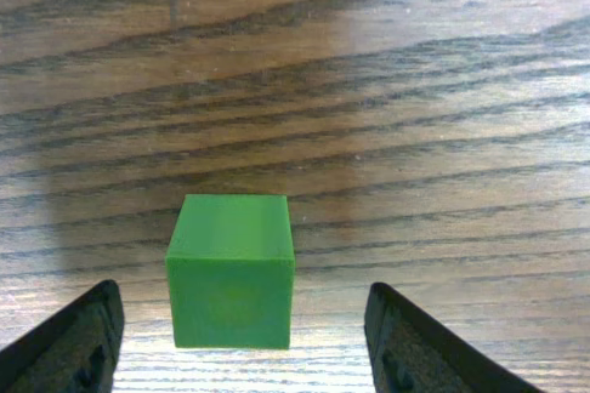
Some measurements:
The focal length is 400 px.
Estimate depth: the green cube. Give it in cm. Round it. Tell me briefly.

Maybe 8 centimeters.

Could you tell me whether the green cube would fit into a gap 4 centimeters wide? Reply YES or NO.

YES.

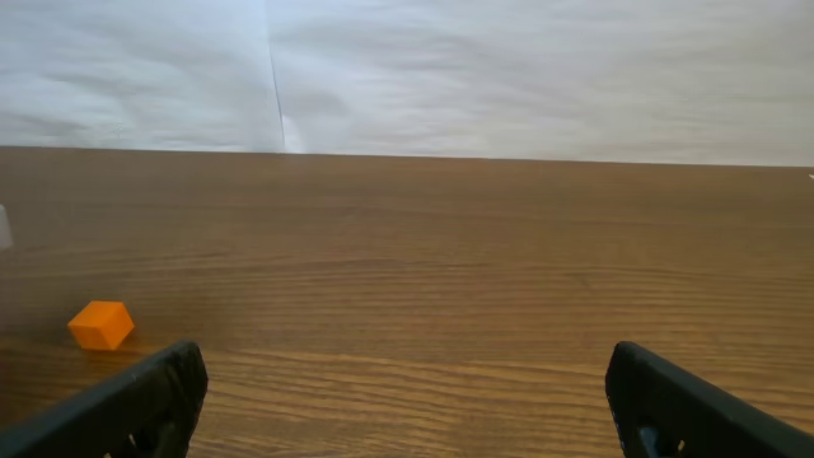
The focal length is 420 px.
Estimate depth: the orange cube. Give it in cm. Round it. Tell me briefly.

Maybe 31 centimeters.

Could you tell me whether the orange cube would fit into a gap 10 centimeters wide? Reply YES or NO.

YES.

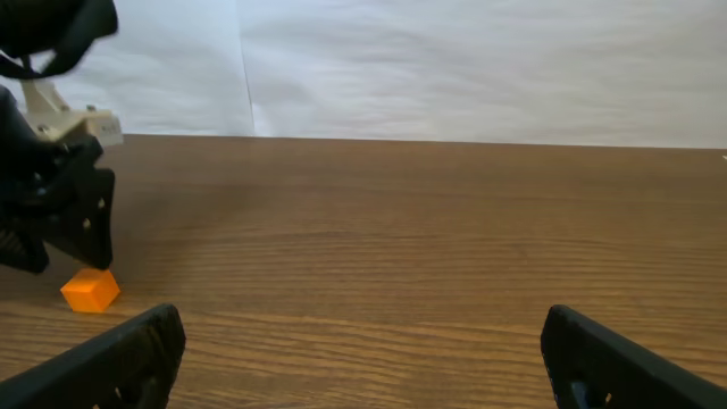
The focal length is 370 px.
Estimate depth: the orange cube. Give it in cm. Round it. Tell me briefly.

Maybe 31 centimeters.

